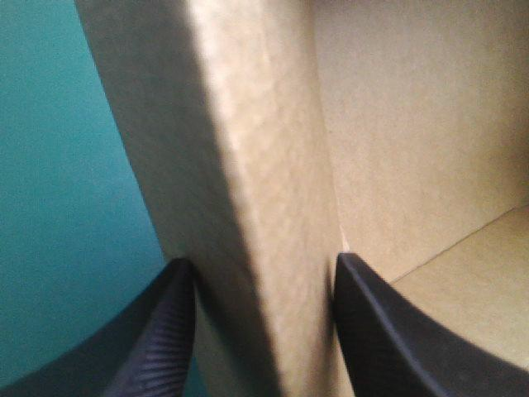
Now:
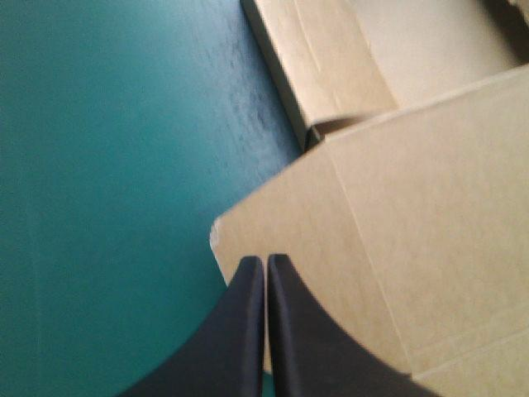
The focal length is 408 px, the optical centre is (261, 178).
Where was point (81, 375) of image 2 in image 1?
out of view
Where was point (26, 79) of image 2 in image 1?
out of view
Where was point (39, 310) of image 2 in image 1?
out of view
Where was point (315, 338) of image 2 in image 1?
on the gripper
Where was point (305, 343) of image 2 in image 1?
on the gripper
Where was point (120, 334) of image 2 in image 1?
out of view
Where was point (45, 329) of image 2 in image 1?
out of view
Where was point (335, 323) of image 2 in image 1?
on the gripper
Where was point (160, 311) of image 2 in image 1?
out of view
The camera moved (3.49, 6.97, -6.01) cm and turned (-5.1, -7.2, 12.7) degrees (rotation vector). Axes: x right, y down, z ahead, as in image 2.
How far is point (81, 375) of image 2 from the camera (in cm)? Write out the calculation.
Same point in image 1: out of view, so can't triangulate
Estimated depth ≈ 33.4 cm
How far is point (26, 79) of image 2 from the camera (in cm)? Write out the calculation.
Same point in image 1: out of view, so can't triangulate
Estimated depth ≈ 37.9 cm
